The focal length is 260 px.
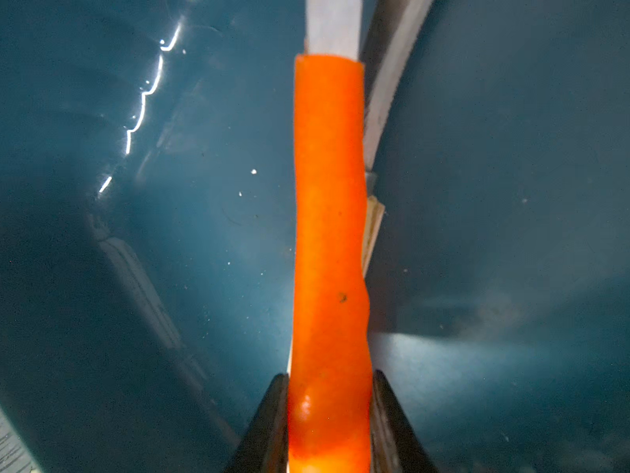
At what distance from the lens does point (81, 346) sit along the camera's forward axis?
13.2cm

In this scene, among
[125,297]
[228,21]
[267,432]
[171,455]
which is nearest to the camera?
[267,432]

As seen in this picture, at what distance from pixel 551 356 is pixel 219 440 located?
0.16m

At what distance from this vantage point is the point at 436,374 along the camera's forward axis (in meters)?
0.10

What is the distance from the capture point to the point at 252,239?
0.409 feet

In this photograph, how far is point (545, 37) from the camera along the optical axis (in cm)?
6.9

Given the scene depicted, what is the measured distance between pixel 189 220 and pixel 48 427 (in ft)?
0.31

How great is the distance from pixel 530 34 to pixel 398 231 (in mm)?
64

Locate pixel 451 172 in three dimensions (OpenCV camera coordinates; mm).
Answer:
(45, -20, 86)

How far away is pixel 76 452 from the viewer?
11.5 cm

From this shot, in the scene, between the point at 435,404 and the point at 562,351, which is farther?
the point at 435,404

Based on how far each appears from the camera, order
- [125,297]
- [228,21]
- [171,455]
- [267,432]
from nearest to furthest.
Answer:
1. [267,432]
2. [228,21]
3. [171,455]
4. [125,297]

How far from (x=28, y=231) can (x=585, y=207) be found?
224 millimetres

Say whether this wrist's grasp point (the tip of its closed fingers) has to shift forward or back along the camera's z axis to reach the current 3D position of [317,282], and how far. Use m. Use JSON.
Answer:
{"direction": "back", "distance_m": 0.024}

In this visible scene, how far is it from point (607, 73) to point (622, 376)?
8.5 centimetres

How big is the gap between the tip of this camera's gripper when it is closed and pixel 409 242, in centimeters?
5.7

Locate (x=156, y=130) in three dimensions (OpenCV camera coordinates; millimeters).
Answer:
(-76, -48, 132)

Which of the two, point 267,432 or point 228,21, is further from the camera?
point 228,21

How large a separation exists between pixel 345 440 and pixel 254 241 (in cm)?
8.1

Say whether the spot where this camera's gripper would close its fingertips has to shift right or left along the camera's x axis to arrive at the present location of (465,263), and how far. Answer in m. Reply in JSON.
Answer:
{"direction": "right", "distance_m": 0.047}

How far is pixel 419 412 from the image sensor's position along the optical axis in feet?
0.37

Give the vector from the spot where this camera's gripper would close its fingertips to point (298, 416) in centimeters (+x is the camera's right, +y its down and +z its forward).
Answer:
(-1.0, -0.2, -1.8)

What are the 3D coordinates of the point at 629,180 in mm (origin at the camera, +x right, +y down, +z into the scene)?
(87, -14, 68)

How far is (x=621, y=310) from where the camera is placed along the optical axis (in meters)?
0.07

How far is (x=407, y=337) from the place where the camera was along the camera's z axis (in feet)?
0.35

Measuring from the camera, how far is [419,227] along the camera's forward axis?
0.09 metres

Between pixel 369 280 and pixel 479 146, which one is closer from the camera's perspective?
pixel 479 146
